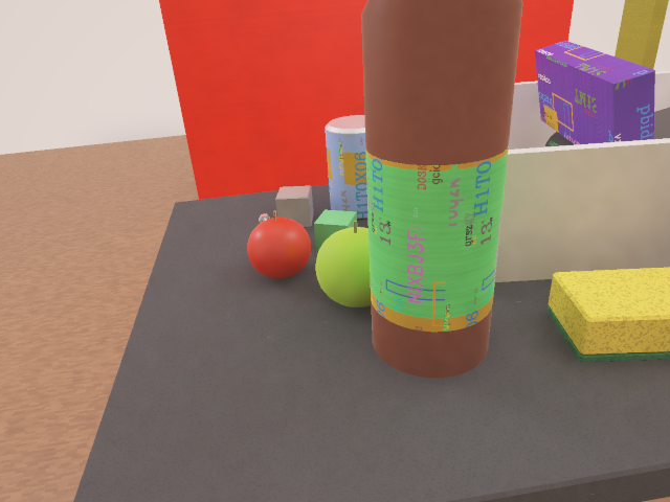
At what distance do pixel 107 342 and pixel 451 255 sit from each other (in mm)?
1877

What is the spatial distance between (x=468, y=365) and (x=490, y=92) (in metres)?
0.187

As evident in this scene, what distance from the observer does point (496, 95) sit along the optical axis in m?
0.271

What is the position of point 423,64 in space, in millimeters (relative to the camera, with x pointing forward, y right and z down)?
(258, 45, -96)

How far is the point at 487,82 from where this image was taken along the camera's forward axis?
0.264m

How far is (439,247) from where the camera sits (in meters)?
0.304

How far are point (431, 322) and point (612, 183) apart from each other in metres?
0.212

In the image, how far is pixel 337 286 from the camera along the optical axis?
404 millimetres

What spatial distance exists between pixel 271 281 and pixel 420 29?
290 mm

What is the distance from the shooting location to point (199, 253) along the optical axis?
546mm

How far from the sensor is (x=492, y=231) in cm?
31.4

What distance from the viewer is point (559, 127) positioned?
0.603 m

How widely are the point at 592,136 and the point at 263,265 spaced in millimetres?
364

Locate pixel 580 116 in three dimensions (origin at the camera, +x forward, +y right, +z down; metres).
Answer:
(0.538, 0.261, -0.143)

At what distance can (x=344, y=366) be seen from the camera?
0.367 meters

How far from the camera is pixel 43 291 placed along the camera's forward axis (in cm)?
226.7

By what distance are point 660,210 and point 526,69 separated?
65.8 centimetres

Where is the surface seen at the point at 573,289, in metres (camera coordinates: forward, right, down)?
(0.373, 0.175, 0.028)
